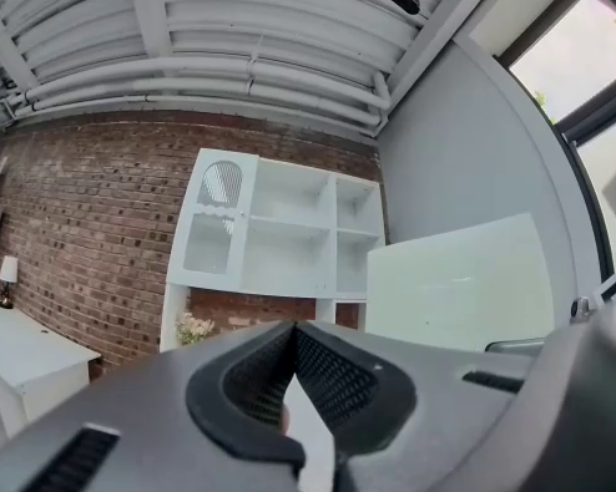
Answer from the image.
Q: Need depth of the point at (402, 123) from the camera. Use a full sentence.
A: The distance from the camera to the point at (402, 123) is 52.7in.
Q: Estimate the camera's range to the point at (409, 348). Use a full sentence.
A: From the viewpoint of this photo, the point at (409, 348) is 2.9in away.
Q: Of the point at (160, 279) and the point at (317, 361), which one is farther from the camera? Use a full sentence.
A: Given the point at (317, 361) and the point at (160, 279), the farther one from the lens is the point at (160, 279).
